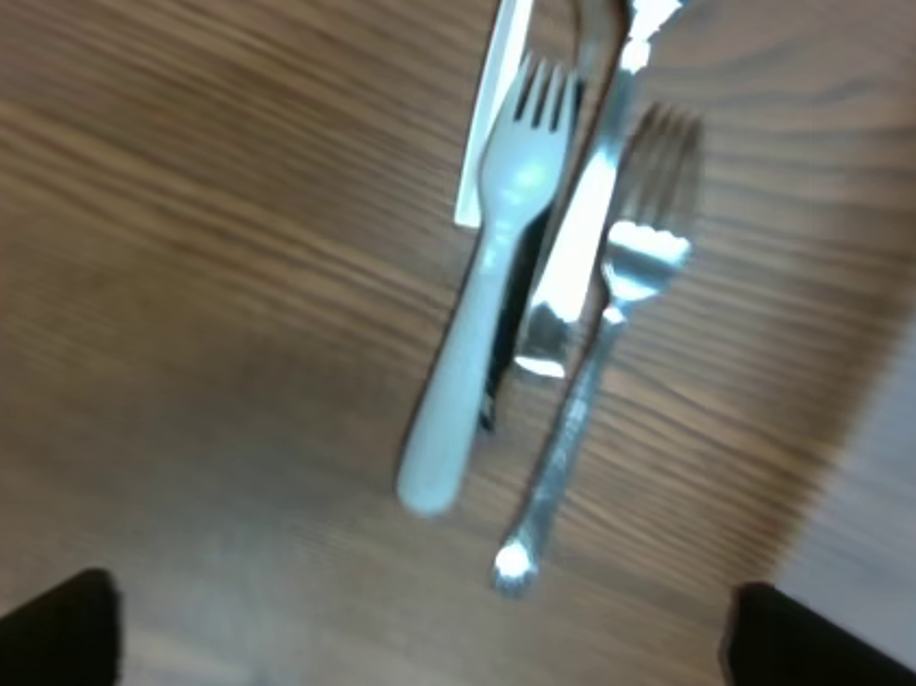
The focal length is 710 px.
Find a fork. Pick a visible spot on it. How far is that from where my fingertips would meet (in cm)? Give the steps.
Where the fingertips would meet: pixel (421, 605), depth ≈ 9.5 cm
Fork: pixel (529, 136), depth ≈ 22.7 cm
Forward = object depth − fingertip depth = 22.7 − 9.5 = 13.2 cm
Right of the fingertips ≈ 3.4 cm
Down from the fingertips ≈ -10.4 cm
Distance = √(forward² + right² + down²) = √(13.2² + 3.4² + (-10.4)²) = 17.1 cm
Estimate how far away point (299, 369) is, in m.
0.25
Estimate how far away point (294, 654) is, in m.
0.27
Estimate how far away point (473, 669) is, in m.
0.27
